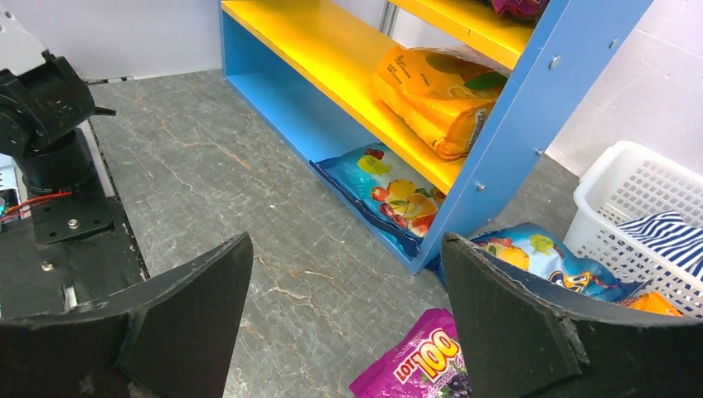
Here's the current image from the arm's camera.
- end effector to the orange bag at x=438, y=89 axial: 24.2 centimetres
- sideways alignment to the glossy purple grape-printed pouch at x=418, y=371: 6.1 centimetres to the right
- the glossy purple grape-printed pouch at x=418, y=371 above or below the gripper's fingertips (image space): below
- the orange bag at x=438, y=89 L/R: right
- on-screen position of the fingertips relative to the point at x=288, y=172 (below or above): below
